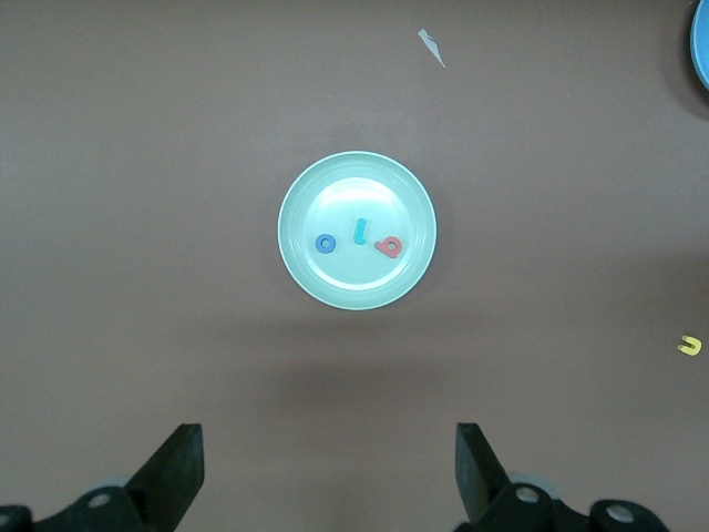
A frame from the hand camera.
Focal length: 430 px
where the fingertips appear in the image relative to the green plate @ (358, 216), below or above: Below
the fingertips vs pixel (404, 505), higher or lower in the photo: Higher
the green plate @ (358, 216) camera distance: 55.5 centimetres
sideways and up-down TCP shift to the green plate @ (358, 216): Right by 1.0 centimetres and up by 9.7 centimetres
